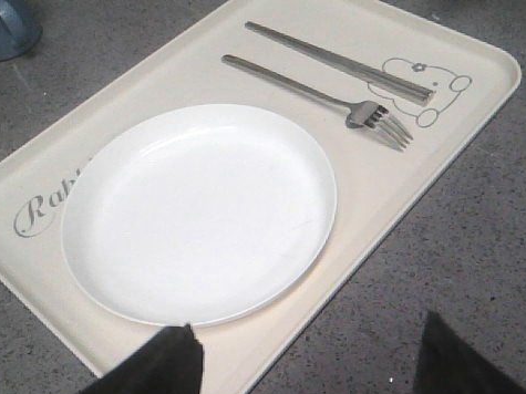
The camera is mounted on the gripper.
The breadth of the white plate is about 18.1cm.
